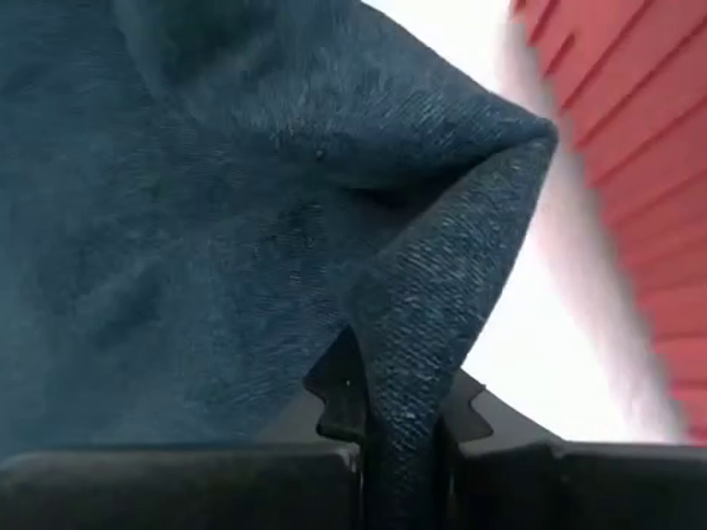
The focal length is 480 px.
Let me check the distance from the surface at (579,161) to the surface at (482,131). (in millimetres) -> approximately 347 mm
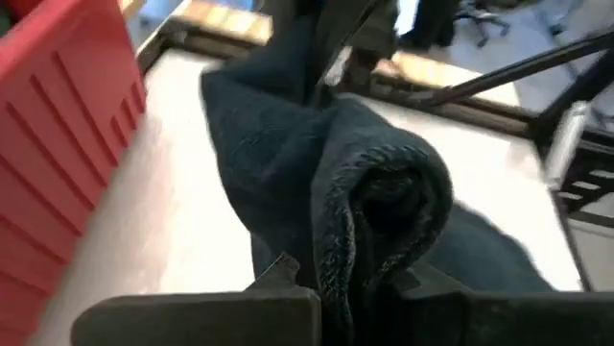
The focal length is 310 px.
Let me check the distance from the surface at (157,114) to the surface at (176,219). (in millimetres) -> approximately 214 mm
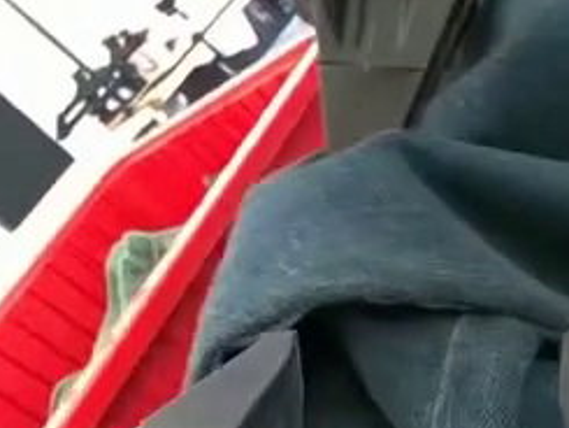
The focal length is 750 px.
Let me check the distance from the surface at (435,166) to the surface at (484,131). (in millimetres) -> approximately 29 mm
